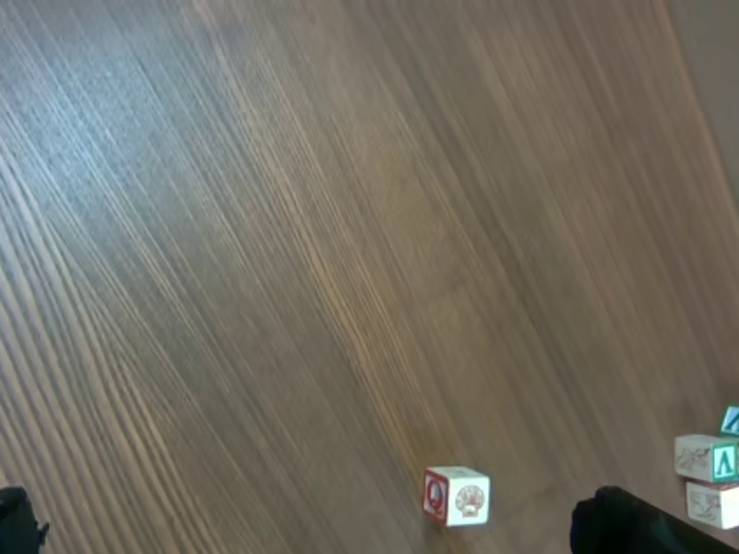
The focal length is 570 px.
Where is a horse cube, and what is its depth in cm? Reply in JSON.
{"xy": [456, 484], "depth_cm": 35.0}
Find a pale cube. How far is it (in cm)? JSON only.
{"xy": [717, 500], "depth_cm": 43.8}
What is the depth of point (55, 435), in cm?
30.0
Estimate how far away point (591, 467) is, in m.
0.428
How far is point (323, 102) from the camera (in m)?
0.357
